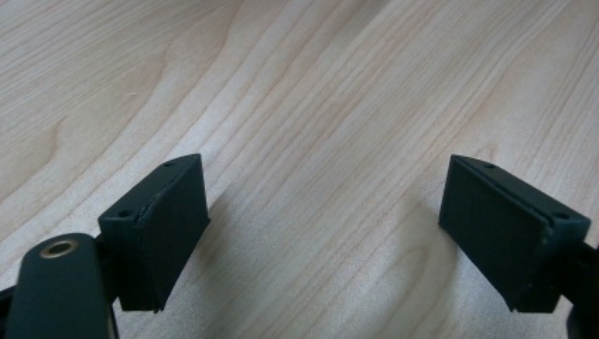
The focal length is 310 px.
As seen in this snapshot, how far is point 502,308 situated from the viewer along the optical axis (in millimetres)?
92

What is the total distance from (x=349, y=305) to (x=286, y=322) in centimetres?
2.0

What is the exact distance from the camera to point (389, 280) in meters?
0.10

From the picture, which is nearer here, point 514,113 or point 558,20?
point 514,113

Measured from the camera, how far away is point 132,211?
2.49 inches

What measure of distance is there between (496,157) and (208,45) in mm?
129

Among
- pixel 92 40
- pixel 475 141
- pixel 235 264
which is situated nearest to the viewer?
pixel 235 264

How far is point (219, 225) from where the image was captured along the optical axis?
0.10m

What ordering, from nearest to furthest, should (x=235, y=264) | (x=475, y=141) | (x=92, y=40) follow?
(x=235, y=264), (x=475, y=141), (x=92, y=40)

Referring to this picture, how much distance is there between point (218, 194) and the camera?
0.11 m

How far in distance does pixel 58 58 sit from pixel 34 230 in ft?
0.26

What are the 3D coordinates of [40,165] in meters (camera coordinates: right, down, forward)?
(-0.095, -0.001, 0.112)

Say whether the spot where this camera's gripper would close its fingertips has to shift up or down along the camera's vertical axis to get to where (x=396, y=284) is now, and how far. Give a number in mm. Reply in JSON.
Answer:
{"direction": "down", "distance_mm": 30}

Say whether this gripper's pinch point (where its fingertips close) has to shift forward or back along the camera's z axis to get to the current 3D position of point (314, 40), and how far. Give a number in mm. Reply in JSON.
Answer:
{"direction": "forward", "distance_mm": 28}

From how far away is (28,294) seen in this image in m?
0.05

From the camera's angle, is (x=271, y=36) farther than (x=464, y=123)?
Yes

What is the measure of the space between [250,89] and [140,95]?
0.149 feet

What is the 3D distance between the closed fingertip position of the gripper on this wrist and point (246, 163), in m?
0.03

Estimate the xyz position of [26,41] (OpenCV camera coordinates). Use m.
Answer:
(-0.124, -0.058, 0.139)

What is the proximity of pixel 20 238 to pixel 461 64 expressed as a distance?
0.18 meters

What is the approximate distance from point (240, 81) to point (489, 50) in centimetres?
11.4

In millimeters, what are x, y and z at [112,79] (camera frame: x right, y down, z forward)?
(-79, -38, 129)

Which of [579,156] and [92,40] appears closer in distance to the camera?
[579,156]

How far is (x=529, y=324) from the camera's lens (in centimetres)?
9.0

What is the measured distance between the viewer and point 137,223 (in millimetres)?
61

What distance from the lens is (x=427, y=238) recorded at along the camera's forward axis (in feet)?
0.33

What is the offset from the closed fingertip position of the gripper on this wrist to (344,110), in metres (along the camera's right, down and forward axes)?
(0.008, -0.030, 0.011)
